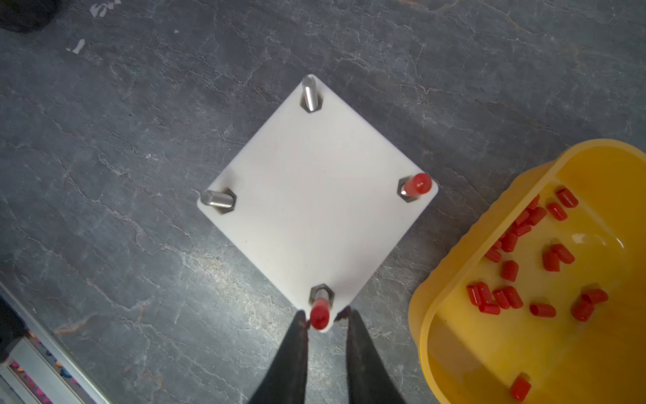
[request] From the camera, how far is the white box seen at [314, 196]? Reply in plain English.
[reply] It's about 13.7 centimeters away.
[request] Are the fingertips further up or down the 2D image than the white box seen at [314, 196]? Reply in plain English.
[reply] In the 2D image, the fingertips appear further down.
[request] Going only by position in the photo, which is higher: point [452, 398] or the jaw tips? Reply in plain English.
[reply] The jaw tips are higher in the photo.
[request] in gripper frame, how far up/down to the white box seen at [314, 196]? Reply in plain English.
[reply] Move the gripper 2.7 centimeters up.
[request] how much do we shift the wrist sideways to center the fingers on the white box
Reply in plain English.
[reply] 0.7 centimeters left, roughly.
